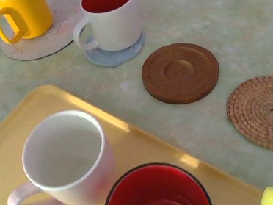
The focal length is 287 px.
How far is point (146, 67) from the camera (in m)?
0.431
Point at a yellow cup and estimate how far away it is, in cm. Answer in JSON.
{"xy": [21, 6], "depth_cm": 48.6}
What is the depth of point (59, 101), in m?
0.437
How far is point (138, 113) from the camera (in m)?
0.397
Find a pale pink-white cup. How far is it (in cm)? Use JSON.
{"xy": [65, 159], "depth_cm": 32.9}
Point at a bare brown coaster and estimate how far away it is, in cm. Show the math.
Position in the image: (180, 71)
Edges: (141, 73), (219, 73)
Apparent span = 219 - 141 = 78 px
Real span ≈ 10.8 cm
Distance = focal length * real span / apparent span = 287 * 10.8 / 78 = 39.7 cm
